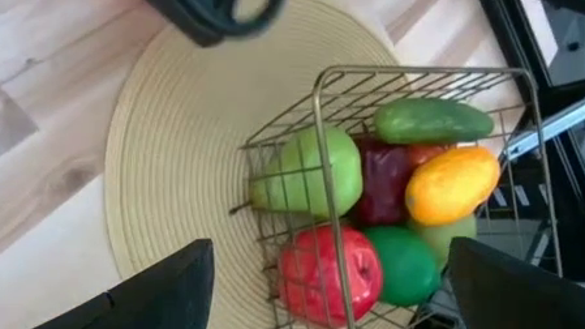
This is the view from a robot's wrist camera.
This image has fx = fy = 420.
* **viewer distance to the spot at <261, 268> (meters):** 0.348
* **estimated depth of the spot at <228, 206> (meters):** 0.335
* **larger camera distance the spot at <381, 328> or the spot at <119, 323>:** spot at <381, 328>
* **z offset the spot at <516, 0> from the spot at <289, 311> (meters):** 0.308
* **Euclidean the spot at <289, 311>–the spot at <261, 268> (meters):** 0.044
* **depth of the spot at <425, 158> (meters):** 0.367
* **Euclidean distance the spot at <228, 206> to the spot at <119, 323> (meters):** 0.274
